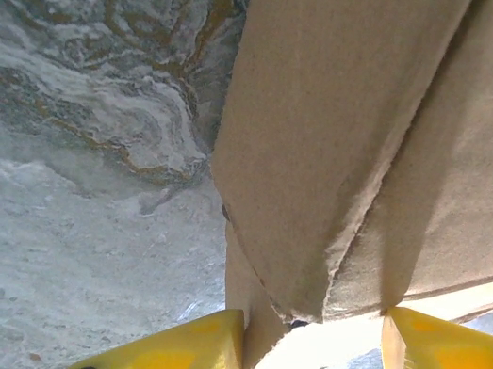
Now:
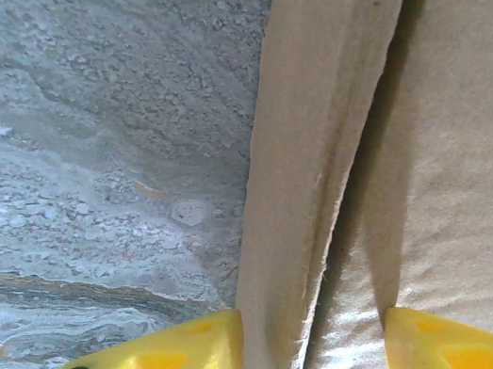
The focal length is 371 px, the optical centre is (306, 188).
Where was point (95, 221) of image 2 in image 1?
out of view
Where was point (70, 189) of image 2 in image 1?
out of view
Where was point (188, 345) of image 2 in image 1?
on the gripper
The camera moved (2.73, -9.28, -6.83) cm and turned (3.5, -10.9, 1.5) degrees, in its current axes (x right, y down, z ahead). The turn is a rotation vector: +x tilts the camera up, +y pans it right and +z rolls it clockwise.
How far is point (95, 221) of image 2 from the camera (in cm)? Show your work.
Same point in image 1: out of view, so can't triangulate
Estimated depth ≈ 10.7 cm
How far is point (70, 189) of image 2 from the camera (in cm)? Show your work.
Same point in image 1: out of view, so can't triangulate
Estimated depth ≈ 10.0 cm
